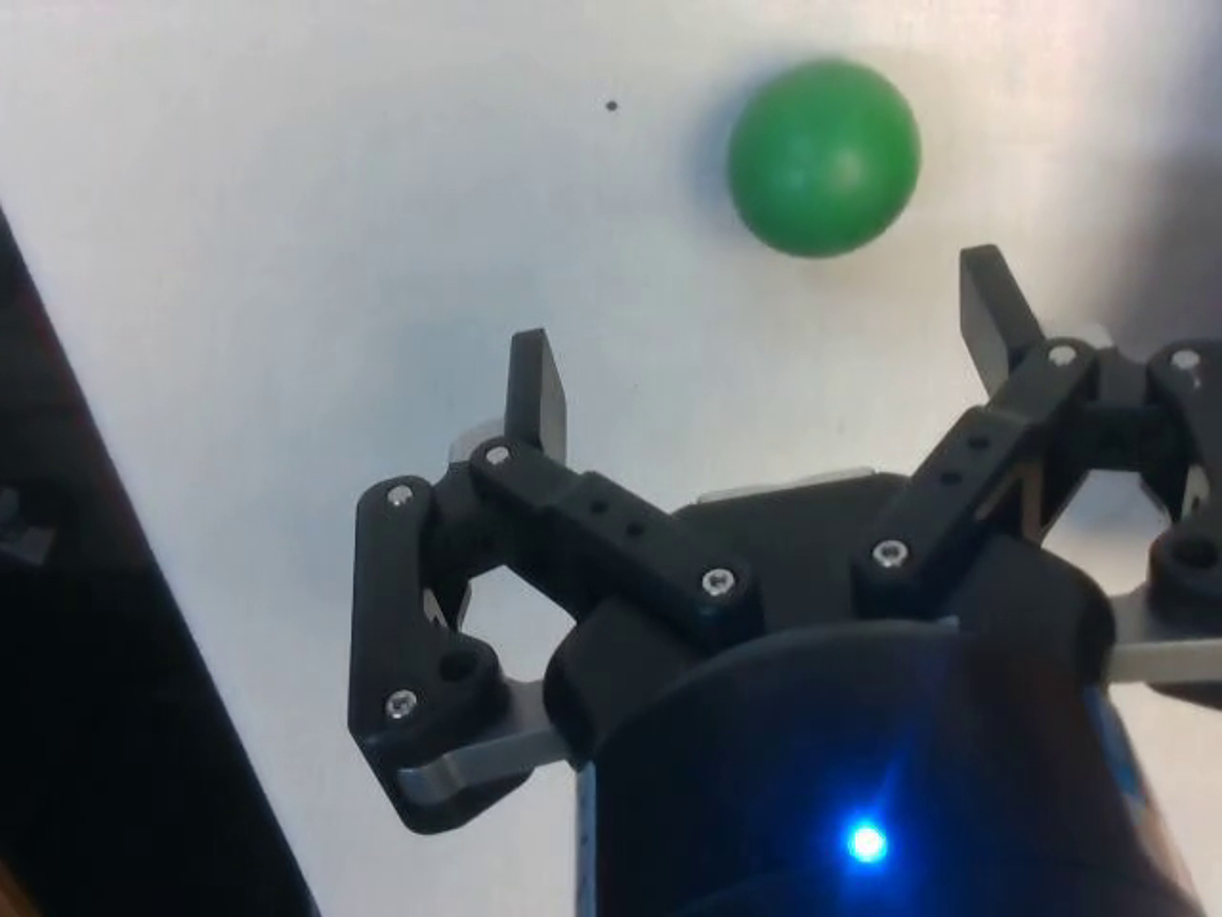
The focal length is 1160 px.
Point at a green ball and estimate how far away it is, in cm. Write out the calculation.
Pixel: (825, 144)
Edge pixels: (823, 62), (823, 255)
Size in the image = 255 − 62 = 193 px
Actual size ≈ 4.2 cm
Distance from the camera = focal length × actual size ÷ size in the image = 1160 × 4.2 ÷ 193 = 25.2 cm
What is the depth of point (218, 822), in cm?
132.3
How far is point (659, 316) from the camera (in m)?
0.328
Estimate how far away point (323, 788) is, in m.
0.500
